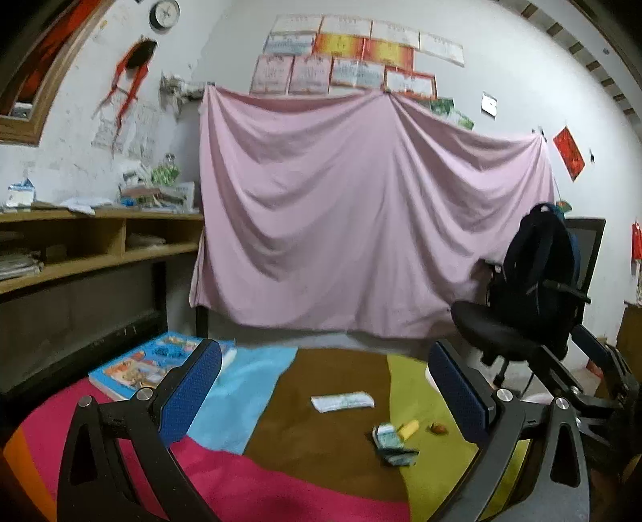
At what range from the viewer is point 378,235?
3.350 ft

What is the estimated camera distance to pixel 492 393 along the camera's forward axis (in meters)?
0.061

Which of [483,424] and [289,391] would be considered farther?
[289,391]

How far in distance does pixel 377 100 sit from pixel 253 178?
681 mm

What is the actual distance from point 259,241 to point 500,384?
1189mm

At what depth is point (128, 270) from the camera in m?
0.915

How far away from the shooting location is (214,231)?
95.7 cm

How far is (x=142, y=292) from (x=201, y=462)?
1.215 meters

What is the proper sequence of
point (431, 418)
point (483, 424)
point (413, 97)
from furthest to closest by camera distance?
1. point (413, 97)
2. point (431, 418)
3. point (483, 424)

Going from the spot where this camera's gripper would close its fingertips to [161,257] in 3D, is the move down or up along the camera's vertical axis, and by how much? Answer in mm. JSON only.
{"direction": "up", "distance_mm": 85}

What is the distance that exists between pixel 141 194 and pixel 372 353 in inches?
37.29

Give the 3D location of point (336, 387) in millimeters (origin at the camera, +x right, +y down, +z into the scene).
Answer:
(18, 151, 294)

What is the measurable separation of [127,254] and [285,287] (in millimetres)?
658

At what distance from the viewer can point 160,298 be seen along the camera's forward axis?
1.121 meters

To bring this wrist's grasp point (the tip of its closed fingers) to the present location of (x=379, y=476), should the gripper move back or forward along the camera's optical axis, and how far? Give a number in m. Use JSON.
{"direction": "forward", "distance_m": 0.024}

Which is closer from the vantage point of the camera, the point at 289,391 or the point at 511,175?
the point at 289,391

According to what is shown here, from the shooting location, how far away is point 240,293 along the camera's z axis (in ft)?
3.349

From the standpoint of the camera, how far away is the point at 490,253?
974 millimetres

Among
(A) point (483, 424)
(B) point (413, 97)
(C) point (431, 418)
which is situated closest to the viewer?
(A) point (483, 424)

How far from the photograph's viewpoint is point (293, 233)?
3.275 feet

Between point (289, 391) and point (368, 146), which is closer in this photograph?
point (289, 391)

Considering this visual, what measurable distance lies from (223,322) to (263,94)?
1.150m

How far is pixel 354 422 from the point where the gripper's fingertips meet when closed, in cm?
16.7

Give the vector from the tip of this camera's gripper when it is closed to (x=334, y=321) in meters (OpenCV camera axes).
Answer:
(0.054, 0.190, 0.963)

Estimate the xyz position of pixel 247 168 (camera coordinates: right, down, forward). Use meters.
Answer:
(-0.321, -0.436, 0.956)

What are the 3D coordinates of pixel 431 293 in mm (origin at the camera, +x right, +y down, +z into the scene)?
(495, 101, 1035)

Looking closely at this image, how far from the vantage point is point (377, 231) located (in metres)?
1.019
